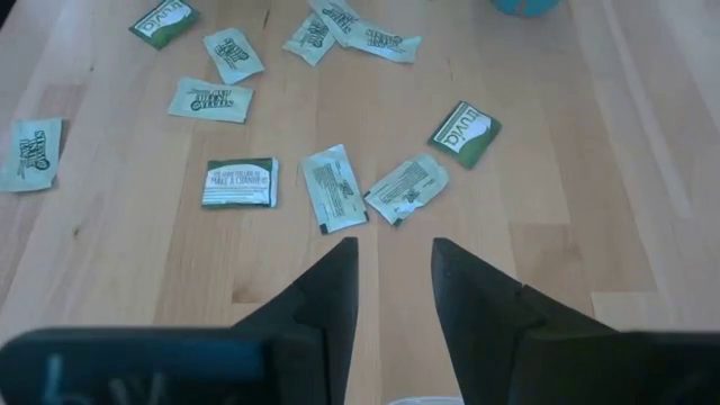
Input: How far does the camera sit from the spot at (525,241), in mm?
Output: 256 millimeters
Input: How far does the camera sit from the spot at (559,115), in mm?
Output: 300 millimeters
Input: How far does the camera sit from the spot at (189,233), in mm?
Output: 250 millimeters
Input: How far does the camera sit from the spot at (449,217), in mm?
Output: 261 millimeters
